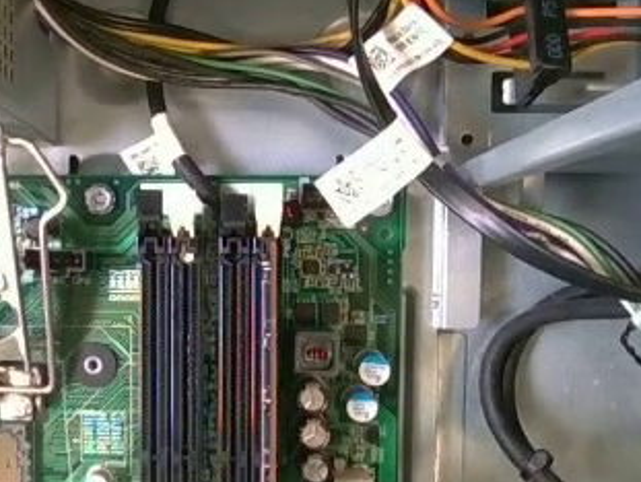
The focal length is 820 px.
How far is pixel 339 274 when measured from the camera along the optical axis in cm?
21.5

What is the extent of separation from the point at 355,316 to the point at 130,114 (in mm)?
81

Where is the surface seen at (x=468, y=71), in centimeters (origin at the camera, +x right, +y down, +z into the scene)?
(3.8, -4.4, 22.4)

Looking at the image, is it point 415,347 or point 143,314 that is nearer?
point 143,314

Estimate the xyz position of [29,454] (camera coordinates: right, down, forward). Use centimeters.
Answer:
(-7.6, 5.6, 20.3)

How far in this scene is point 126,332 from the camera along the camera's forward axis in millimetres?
209

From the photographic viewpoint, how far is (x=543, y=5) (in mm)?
201

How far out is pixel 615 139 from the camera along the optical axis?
0.427ft

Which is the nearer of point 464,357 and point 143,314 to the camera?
point 143,314

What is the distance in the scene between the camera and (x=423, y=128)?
200 mm

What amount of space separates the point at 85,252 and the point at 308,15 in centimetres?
8.8

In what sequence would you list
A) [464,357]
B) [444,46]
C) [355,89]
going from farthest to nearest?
[464,357], [355,89], [444,46]

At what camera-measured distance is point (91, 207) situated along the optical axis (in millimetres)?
207

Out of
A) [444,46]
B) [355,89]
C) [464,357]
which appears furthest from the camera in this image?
[464,357]

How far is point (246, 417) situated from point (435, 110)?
96mm

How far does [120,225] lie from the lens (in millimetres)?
209

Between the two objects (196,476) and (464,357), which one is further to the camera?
(464,357)

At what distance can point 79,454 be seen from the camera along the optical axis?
0.21 meters

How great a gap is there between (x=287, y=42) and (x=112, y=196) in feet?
0.21

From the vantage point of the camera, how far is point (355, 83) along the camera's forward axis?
208 mm

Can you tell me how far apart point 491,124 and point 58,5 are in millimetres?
115

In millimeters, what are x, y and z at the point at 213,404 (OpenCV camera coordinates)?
(-28, 43, 209)

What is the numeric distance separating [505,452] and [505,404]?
0.043ft
